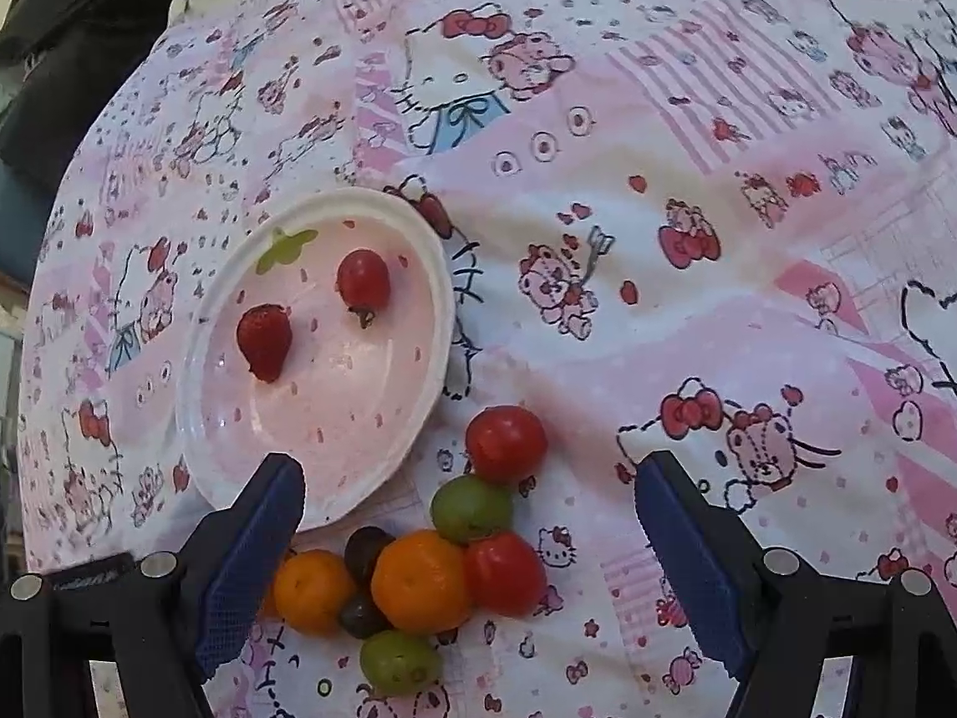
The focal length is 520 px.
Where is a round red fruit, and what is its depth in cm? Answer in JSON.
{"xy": [264, 335], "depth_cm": 28.5}
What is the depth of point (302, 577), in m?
0.206
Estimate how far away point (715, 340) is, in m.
0.181
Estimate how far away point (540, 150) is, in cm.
24.8
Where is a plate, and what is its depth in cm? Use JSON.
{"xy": [353, 399], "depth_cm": 26.9}
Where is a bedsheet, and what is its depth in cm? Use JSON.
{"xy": [756, 124], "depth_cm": 19.0}
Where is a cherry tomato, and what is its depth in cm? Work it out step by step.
Location: (506, 437)
Opposite edges: (469, 456), (544, 431)
Size in the image = √((544 - 469)² + (456 - 431)²) = 79 px
Real size ≈ 3.2 cm
Depth = focal length × real size / size in the image = 520 × 3.2 / 79 = 21.1 cm
